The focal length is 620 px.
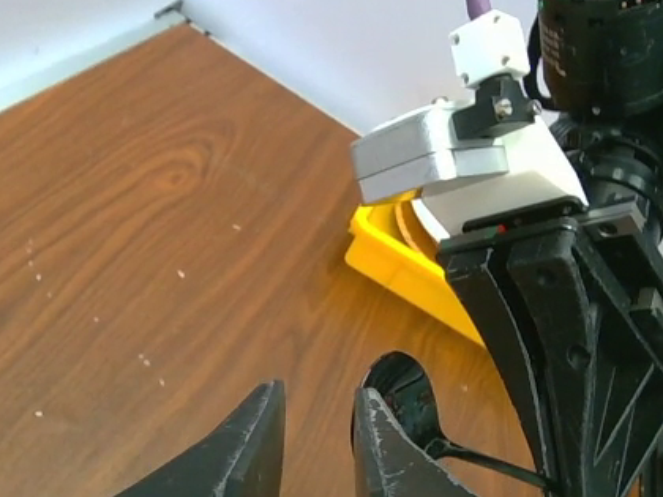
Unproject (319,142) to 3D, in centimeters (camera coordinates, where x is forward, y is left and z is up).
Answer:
(74.9, 1.4, 12.5)

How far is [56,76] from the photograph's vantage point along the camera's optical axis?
636mm

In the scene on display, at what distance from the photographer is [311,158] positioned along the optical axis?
721mm

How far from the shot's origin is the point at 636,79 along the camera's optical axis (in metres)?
0.24

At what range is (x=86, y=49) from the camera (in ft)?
2.25

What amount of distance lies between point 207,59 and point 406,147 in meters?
0.63

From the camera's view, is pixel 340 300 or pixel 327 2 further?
pixel 327 2

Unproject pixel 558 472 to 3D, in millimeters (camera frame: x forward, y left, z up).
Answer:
(223, -85, -84)

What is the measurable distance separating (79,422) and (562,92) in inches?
14.08

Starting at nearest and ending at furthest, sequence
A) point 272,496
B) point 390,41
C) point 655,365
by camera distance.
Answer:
point 272,496
point 655,365
point 390,41

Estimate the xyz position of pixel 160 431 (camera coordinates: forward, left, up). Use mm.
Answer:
(430, 121, -130)

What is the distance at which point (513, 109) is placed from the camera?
0.632ft

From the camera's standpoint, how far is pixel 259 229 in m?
0.61

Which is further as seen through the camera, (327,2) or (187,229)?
(327,2)

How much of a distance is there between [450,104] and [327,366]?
0.36 metres

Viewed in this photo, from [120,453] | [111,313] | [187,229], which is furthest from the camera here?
[187,229]

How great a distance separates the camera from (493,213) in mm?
236

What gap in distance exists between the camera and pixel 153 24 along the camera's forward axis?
2.574 feet

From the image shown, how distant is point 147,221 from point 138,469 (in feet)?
0.76

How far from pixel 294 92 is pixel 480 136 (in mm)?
636

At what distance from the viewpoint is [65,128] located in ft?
1.95

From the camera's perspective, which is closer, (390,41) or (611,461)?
(611,461)

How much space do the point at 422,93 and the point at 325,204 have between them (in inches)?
8.89
